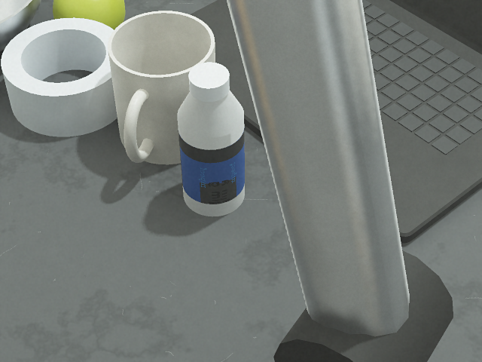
does the mug at 155,94 sit closer to the lens than the surface at 56,48 does
Return JSON. Answer: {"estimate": true}
does the surface at 425,105 sit closer to the lens than the bottle at 212,142 does
Return JSON. Answer: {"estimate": false}
What distance is the surface at 77,26 from the camera at, in centimeters? Return JSON. Answer: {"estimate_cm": 86}
the camera and the surface at 220,165 less than 30 centimetres apart? Return JSON. Answer: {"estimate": false}
If you stretched a string from the surface at 425,105 straight to the mug at 155,94, how long would it be, in centimeters? Return JSON. Answer: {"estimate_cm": 25}
